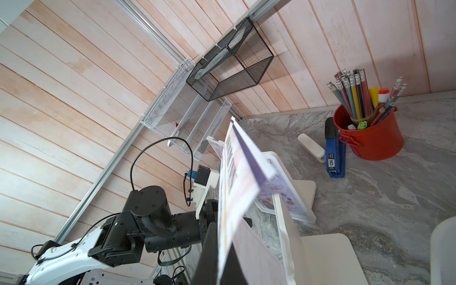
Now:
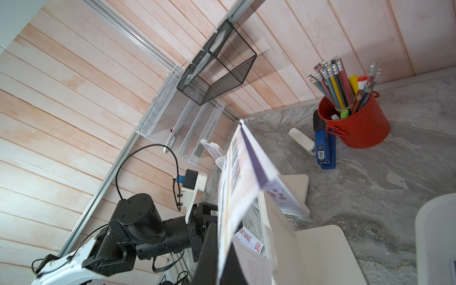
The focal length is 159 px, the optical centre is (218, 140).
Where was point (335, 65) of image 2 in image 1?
[358, 75]
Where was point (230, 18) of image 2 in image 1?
[251, 16]
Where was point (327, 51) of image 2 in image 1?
[346, 60]
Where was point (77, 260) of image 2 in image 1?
[82, 248]
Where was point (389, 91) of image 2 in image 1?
[404, 106]
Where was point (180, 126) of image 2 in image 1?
[186, 121]
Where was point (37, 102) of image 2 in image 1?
[41, 82]
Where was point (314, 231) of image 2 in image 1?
[320, 237]
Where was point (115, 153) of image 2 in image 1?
[117, 142]
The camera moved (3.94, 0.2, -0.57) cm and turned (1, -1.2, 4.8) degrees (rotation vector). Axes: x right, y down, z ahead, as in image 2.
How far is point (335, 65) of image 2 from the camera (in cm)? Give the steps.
In image 1: (358, 75)
Lens distortion: small
Corrected for the turn = (358, 75) rotated by (-1, 1.2, -4.8) degrees = (357, 65)
Shift in x = 357 − 335 = 22 px
Pixels from centre = 357 − 218 = 139 px
Depth = (focal length × move right − pixels from centre × move ahead) / shift = (159 × 3.94 − 139 × (-0.57)) / 22 = (626.46 − (-79.23)) / 22 = 705.69 / 22 = 32.1 cm
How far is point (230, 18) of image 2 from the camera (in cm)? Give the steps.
In image 1: (251, 16)
Lens distortion: small, but non-square pixels can throw off triangulation
Depth by eye ≈ 43.9 cm
